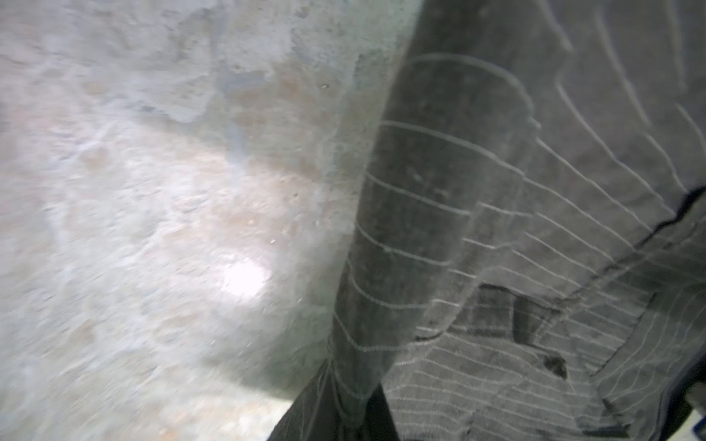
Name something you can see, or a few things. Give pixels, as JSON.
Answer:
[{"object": "striped cloth", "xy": [421, 228]}]

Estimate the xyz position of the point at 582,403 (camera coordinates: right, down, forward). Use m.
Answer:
(0.220, 0.157, 0.231)

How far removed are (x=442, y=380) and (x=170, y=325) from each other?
196 mm

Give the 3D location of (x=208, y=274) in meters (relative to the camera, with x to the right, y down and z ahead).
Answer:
(-0.090, 0.030, 0.158)

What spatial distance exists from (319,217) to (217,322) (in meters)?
0.099

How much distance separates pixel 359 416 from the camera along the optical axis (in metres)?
0.066

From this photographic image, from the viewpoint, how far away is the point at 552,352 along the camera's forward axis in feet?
0.647

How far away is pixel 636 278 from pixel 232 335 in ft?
0.968

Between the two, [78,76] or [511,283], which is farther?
[511,283]

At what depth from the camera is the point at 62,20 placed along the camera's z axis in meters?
0.111

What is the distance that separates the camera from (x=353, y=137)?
14.3cm

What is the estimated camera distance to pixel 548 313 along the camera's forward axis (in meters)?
0.179

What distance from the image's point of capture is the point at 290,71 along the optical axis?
12.9 centimetres

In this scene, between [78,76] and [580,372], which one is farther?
[580,372]

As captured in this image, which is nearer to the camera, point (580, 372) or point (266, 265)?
point (266, 265)

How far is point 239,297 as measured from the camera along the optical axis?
6.53 inches

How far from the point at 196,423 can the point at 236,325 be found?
95 mm

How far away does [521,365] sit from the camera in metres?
0.196
